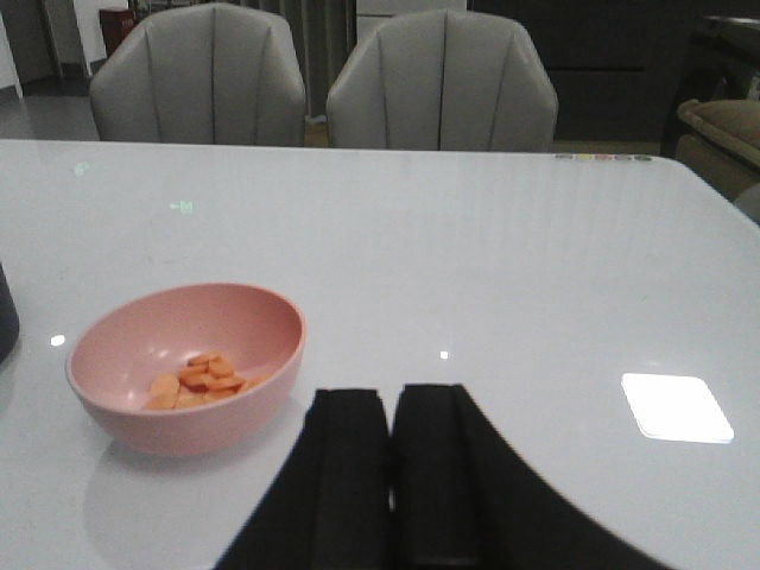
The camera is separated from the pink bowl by 37.6 cm.
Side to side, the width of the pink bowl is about 12.5 cm.
